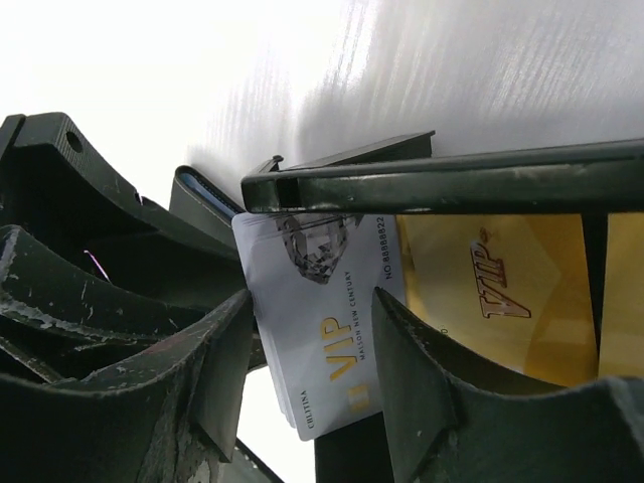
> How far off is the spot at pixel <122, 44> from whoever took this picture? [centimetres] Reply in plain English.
Maybe 24.0 centimeters.
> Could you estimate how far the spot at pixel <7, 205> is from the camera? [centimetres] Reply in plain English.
11.1 centimeters from the camera.
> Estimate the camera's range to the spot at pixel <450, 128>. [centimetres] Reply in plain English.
I'd say 14.1 centimeters.
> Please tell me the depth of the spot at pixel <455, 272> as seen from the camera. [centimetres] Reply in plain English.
It's 13.8 centimeters away.
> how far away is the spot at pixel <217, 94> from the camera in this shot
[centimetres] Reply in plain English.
The depth is 20.5 centimeters.
